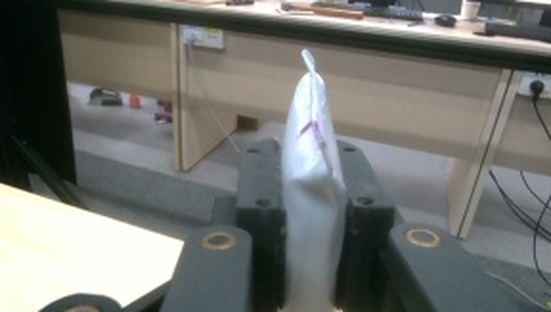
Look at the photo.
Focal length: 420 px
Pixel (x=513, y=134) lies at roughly 1.40 m from the camera.
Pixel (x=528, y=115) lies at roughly 1.35 m from the camera.
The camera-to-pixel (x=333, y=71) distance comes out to 1.51 m.
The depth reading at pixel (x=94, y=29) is 1.74 m.
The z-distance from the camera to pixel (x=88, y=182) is 1.77 m.
